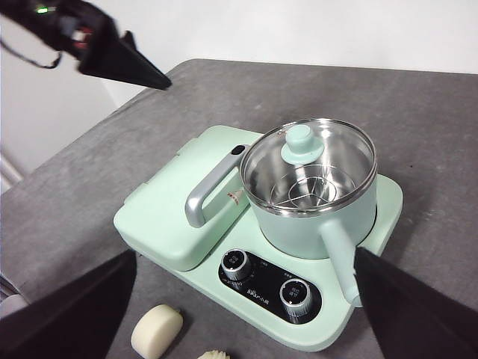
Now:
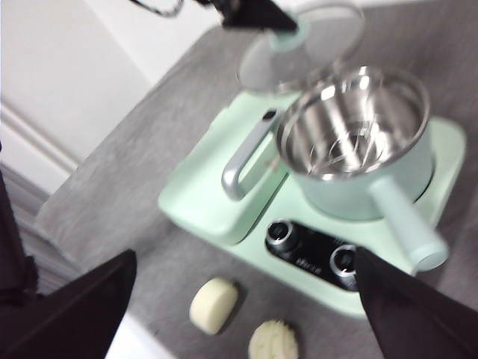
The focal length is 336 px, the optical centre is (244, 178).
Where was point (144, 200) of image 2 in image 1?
[95, 218]
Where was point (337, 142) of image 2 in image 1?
[296, 183]
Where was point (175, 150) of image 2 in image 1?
[136, 172]
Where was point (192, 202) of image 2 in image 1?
[149, 224]
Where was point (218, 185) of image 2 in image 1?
[181, 209]
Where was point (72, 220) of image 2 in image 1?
[10, 230]
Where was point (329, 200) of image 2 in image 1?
[284, 235]
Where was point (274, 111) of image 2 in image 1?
[243, 146]
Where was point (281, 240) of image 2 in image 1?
[235, 269]
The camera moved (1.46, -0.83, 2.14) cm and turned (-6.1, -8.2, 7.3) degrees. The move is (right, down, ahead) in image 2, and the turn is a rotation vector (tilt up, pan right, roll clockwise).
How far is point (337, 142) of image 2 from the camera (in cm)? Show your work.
Match in image 1: (296, 183)
Lens distortion: small
With the camera's turn undone = (296, 183) rotated by (6.1, 8.2, -7.3) degrees = (345, 137)
Parallax in x = 345 - 337 = 8 px, too small to triangulate
Depth by eye ≈ 37.3 cm
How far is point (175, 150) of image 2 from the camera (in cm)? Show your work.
Match in image 1: (136, 172)
Lens distortion: small
With the camera's turn undone = (136, 172) rotated by (6.1, 8.2, -7.3) degrees = (184, 147)
Parallax in x = 184 - 175 = 9 px, too small to triangulate
Depth by eye ≈ 71.8 cm
